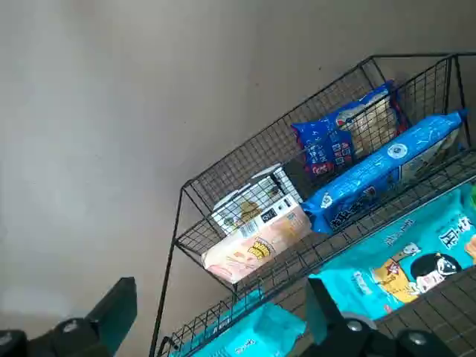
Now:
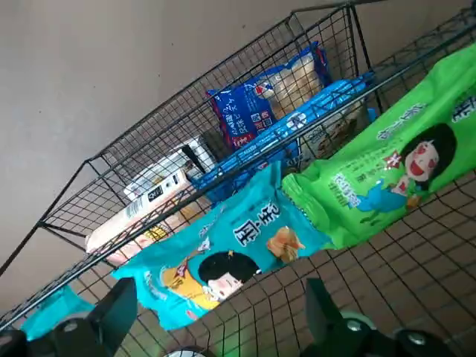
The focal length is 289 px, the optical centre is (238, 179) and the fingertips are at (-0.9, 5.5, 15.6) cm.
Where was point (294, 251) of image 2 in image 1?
out of view
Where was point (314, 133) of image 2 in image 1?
[414, 162]
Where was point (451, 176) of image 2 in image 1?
out of view
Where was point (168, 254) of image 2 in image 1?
[361, 259]
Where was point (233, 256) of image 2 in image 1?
[441, 256]
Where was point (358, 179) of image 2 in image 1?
out of view
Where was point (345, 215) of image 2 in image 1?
out of view
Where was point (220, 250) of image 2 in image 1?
[429, 252]
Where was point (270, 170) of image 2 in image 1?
[459, 192]
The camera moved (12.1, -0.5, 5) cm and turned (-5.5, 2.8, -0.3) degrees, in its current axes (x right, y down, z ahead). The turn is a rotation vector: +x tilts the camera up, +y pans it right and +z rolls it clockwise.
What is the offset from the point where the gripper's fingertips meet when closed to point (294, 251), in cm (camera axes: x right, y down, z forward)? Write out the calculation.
Match in image 1: out of view, so can't triangulate
Estimated depth ≈ 14.6 cm
Right of the camera = (x - centre x) * depth / focal length = (294 - 238) * 14.6 / 289 = 2.8 cm
Down from the camera = (y - centre y) * depth / focal length = (251 - 179) * 14.6 / 289 = 3.6 cm
Offset = (right, down, depth) - fingertips = (2.8, 3.6, 14.6) - (-0.9, 5.5, 15.6) = (3.7, -1.9, -1.0) cm
Is that point where the fingertips would close? no
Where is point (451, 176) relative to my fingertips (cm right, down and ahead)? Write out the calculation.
Match in image 1: out of view, so can't triangulate
Estimated depth ≈ 14.2 cm
Right of the camera = (x - centre x) * depth / focal length = (451 - 238) * 14.2 / 289 = 10.5 cm
Down from the camera = (y - centre y) * depth / focal length = (176 - 179) * 14.2 / 289 = -0.1 cm
Offset = (right, down, depth) - fingertips = (10.5, -0.1, 14.2) - (-0.9, 5.5, 15.6) = (11.4, -5.6, -1.4) cm
Is that point where the fingertips would close? no
